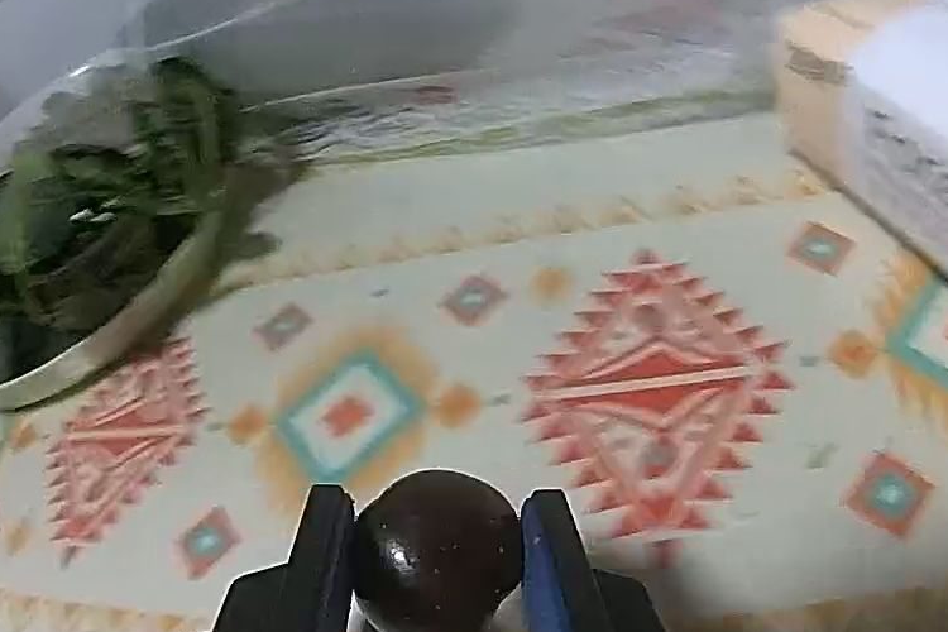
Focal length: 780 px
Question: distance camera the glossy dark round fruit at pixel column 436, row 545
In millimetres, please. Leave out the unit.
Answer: 116

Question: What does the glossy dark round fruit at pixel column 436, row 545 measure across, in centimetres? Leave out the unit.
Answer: 2.6

